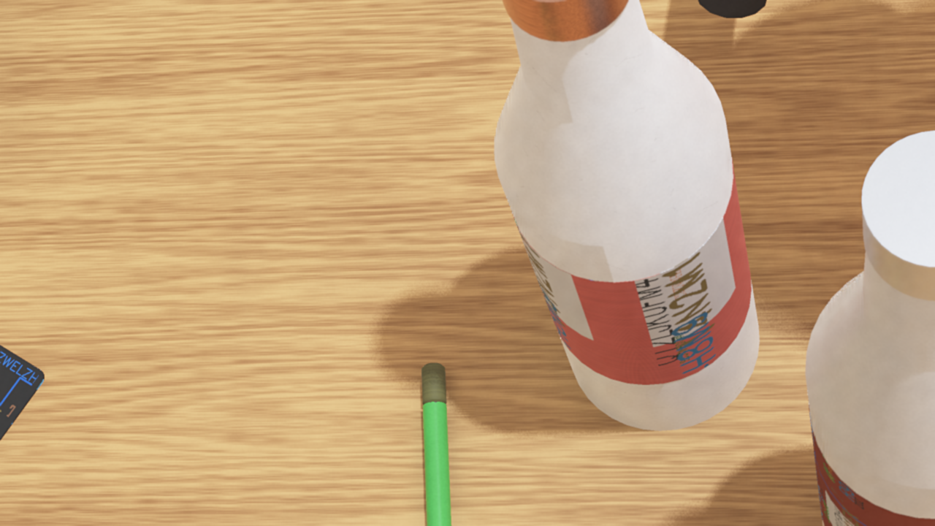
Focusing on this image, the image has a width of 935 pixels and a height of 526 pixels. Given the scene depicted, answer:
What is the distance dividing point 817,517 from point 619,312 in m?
0.110

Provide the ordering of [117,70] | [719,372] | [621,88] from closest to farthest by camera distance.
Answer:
1. [621,88]
2. [719,372]
3. [117,70]

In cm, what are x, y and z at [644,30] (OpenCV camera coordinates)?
(4.1, -5.4, 49.4)

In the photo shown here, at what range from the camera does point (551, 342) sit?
0.676 meters

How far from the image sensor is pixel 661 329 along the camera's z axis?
585 mm

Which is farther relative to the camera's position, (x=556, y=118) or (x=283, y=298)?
(x=283, y=298)

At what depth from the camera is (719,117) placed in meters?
0.539

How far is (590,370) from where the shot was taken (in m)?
0.629

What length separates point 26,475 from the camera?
0.691m

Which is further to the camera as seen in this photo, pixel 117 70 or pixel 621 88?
pixel 117 70

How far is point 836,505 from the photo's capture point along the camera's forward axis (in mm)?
548

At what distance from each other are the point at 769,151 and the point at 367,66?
0.142 meters

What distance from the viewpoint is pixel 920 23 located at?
2.293 ft

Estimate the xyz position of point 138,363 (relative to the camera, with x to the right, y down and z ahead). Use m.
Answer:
(-0.108, 0.033, 0.701)

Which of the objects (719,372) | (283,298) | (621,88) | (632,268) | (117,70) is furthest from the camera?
(117,70)

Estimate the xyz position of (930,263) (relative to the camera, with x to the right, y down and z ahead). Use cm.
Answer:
(9.1, 0.0, 41.7)

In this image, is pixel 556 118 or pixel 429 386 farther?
pixel 429 386

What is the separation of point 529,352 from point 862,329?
215 mm

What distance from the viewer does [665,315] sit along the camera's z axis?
1.894ft

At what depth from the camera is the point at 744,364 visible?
0.646 metres

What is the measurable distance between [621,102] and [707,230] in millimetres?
64

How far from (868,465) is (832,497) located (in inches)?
2.02

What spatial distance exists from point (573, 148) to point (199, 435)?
22.3 centimetres
